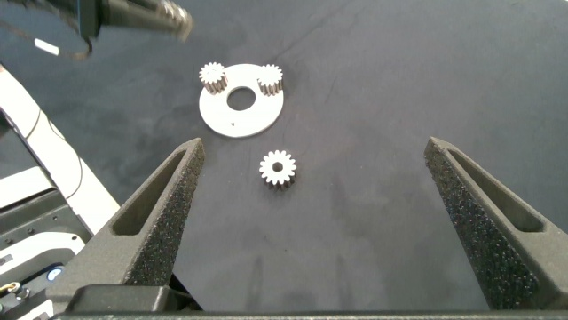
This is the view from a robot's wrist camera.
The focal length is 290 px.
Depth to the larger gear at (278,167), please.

42.5 centimeters

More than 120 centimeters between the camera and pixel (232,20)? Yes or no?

No

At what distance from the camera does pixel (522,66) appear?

47.3 centimeters

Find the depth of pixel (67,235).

43.7 centimeters

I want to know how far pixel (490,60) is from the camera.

48.1 centimeters

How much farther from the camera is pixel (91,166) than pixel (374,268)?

7.5 centimeters

